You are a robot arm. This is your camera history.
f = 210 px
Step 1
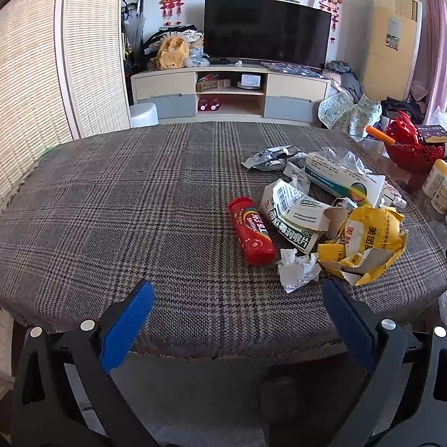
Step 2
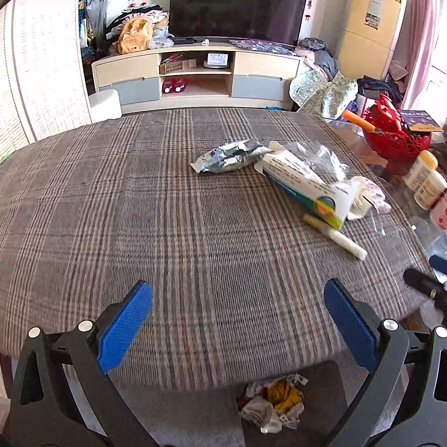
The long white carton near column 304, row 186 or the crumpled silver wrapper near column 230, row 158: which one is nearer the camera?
long white carton
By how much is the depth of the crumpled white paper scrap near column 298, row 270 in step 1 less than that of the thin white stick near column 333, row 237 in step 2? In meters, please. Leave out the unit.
0.061
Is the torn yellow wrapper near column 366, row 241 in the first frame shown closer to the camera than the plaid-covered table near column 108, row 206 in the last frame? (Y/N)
Y
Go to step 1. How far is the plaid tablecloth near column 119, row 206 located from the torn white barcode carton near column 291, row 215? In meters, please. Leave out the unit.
0.258
